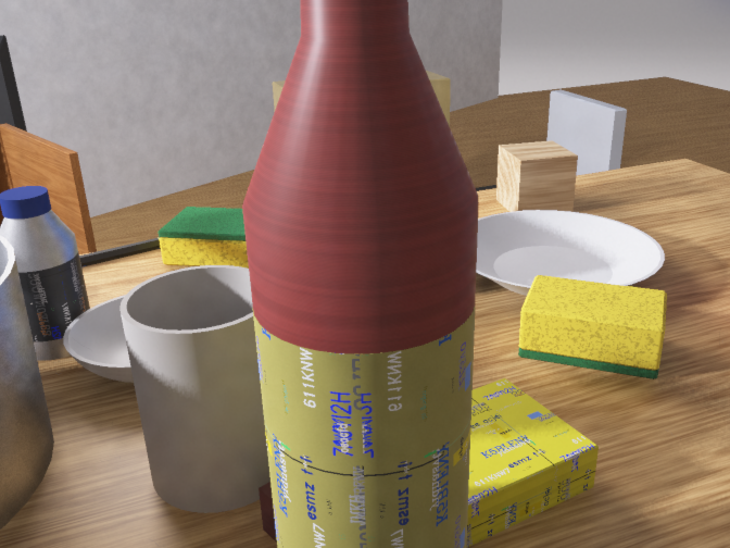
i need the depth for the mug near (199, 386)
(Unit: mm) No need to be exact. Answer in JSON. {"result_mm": 345}
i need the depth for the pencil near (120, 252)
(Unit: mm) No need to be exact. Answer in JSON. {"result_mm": 673}
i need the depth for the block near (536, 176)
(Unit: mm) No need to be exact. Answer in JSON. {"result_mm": 727}
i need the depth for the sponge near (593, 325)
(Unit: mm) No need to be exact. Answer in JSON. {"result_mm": 473}
